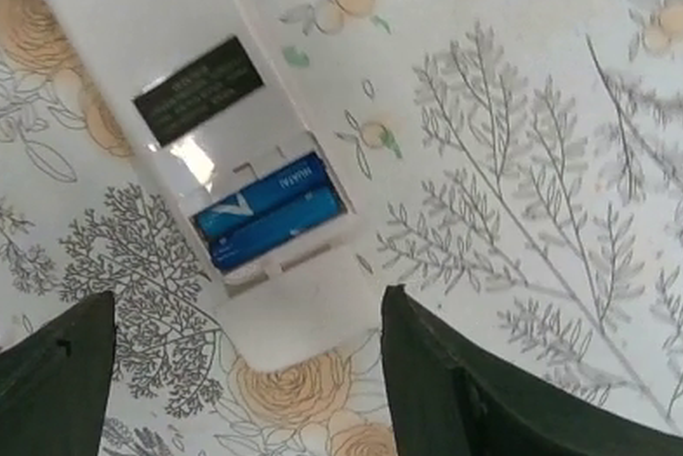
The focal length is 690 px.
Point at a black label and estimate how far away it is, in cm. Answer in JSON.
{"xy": [221, 79], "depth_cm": 20.0}
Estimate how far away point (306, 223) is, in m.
0.212
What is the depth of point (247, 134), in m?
0.204
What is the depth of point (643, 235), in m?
0.214
